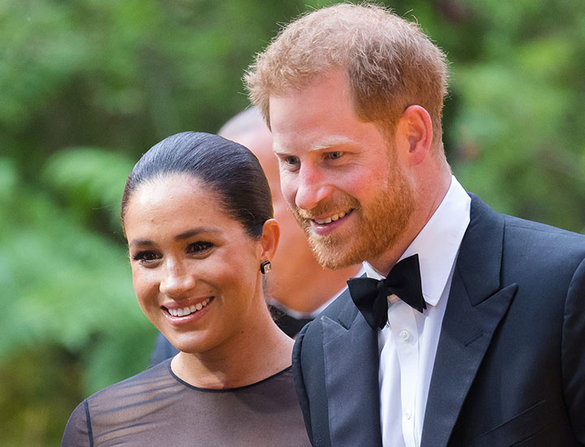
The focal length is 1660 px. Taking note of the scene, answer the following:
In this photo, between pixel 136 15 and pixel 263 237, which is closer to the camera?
pixel 263 237

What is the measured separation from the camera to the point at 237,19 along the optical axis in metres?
14.1

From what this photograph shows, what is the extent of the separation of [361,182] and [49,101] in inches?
385

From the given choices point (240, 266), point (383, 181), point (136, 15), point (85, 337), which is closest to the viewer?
point (383, 181)

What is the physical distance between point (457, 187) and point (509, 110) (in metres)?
7.53

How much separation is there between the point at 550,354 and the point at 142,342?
740 centimetres

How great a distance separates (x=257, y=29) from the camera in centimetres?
1411

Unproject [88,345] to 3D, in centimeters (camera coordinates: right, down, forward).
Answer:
(-143, 86, 1172)

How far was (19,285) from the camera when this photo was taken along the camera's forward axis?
11.2 metres

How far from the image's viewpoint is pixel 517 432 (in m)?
3.93

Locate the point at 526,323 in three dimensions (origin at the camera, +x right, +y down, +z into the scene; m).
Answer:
(0.56, 0.24, 4.02)

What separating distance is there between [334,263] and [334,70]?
0.50m

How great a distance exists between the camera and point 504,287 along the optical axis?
13.7ft

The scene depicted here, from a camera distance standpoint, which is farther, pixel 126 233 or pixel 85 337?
pixel 85 337

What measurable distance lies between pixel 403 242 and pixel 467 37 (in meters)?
9.83

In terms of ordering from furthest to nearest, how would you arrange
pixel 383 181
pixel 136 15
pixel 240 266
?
pixel 136 15 > pixel 240 266 > pixel 383 181

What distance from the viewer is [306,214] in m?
4.34

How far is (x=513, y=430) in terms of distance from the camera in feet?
12.9

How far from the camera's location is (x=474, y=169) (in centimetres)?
1248

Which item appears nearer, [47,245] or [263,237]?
[263,237]

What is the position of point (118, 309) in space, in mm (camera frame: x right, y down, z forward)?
(-1135, 558, 10836)

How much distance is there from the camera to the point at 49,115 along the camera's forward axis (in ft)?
45.5

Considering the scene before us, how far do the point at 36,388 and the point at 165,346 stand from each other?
570 cm
